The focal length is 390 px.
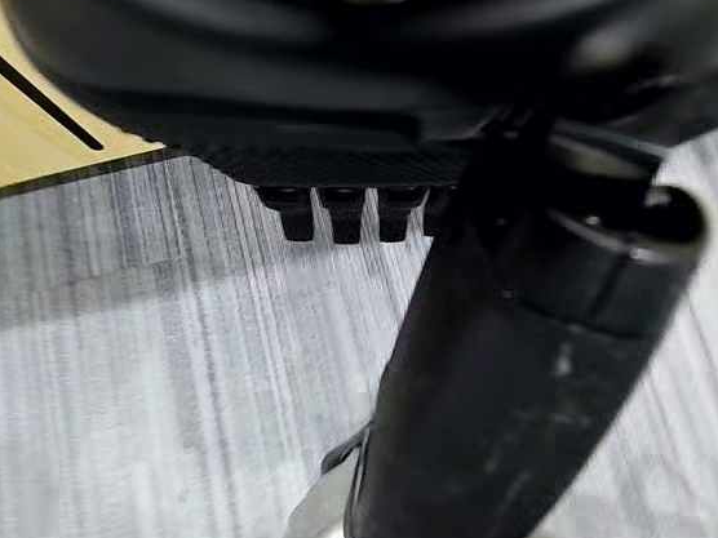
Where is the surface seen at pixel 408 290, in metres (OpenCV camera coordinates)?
(0.080, 0.035, 0.623)

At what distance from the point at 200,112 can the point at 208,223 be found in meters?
0.62

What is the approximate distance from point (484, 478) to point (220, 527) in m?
0.61

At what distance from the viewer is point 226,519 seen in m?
0.55

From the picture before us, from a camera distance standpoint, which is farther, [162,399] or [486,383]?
[162,399]

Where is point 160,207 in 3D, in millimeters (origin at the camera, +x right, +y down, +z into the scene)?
(-321, -100, 653)

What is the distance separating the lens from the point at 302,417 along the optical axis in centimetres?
57.8

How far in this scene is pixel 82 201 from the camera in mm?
652

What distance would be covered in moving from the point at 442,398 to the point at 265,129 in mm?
55

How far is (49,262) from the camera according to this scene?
630 millimetres

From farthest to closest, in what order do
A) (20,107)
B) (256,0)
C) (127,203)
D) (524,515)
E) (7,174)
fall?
1. (127,203)
2. (7,174)
3. (20,107)
4. (524,515)
5. (256,0)

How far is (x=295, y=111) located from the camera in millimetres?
62

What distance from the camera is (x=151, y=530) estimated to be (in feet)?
1.78

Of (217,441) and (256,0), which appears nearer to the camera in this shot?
(256,0)

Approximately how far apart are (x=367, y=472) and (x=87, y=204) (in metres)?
0.73

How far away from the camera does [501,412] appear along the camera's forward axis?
0.06 meters

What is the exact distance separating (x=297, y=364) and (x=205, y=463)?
0.616 feet

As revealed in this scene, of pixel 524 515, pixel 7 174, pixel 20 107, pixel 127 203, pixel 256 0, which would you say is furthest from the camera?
pixel 127 203

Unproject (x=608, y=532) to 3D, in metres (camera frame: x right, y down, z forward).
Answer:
(0.352, 0.371, 0.535)

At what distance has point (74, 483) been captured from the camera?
1.828 ft

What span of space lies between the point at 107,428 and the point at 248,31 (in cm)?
68.3

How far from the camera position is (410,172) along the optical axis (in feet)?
0.27
